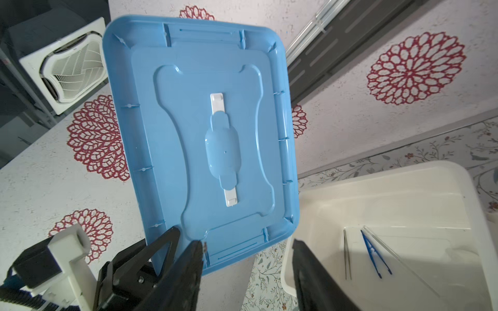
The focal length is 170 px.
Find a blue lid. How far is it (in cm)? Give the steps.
Position in the image: (199, 81)
Edges: (187, 19), (236, 261)
Size in the image = sqrt((236 - 187)^2 + (261 - 19)^2) = 247 px
Actual size: about 32.2 cm
Depth = focal length * actual size / size in the image = 170 * 32.2 / 247 = 22.2 cm
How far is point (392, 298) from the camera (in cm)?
36.0
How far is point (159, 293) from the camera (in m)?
0.060
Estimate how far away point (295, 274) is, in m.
0.091
